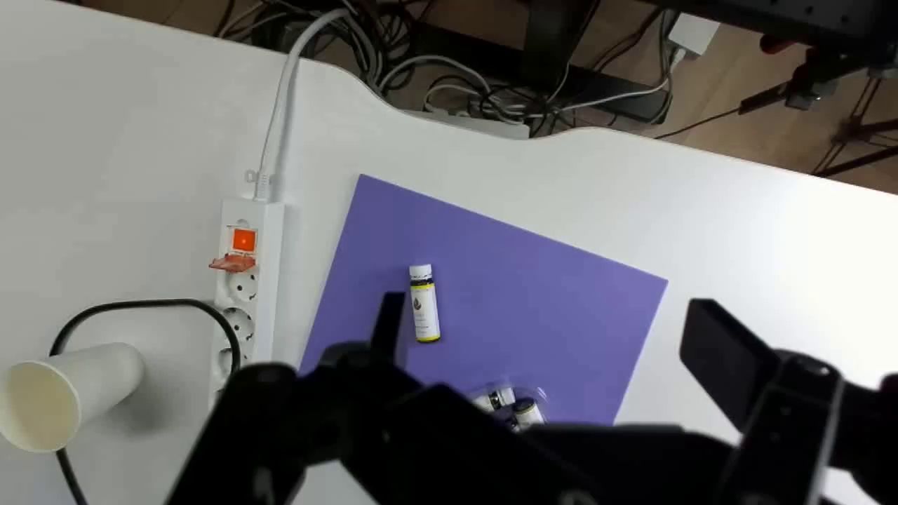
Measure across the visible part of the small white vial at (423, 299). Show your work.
Real size: about 7.7 cm
Opposite edges: (419, 265), (428, 342)
Apparent size = sqrt((428 - 419)^2 + (342 - 265)^2) = 78 px
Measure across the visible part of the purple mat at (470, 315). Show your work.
Real size: about 32.8 cm
Opposite edges: (329, 271), (635, 366)
Apparent size = sqrt((635 - 329)^2 + (366 - 271)^2) = 320 px
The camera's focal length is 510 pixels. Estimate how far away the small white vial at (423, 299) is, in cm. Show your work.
Depth = focal length * real size / apparent size = 510 * 7.7 / 78 = 50.3 cm
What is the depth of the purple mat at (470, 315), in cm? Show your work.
Depth = focal length * real size / apparent size = 510 * 32.8 / 320 = 52.3 cm
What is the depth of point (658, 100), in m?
1.27
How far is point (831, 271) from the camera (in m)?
0.49
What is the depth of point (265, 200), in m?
0.51
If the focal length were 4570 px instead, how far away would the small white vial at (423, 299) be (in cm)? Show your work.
Depth = focal length * real size / apparent size = 4570 * 7.7 / 78 = 451.1 cm
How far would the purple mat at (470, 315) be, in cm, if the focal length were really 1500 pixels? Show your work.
Depth = focal length * real size / apparent size = 1500 * 32.8 / 320 = 153.7 cm
